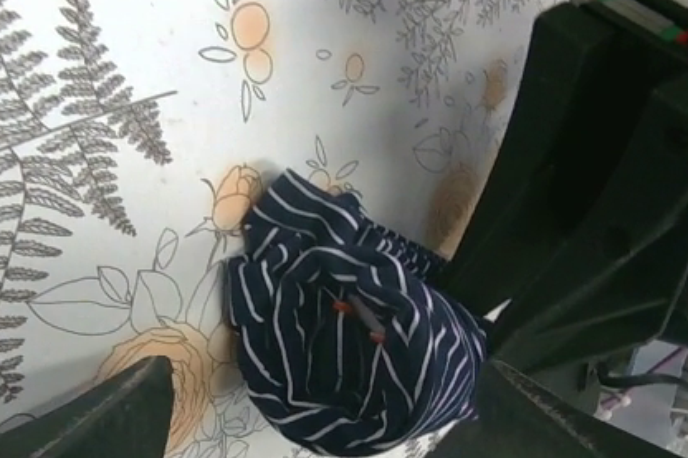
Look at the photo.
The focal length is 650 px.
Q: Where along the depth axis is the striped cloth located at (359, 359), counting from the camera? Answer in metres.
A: 0.180 m
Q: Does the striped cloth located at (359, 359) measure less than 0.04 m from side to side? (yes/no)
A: no
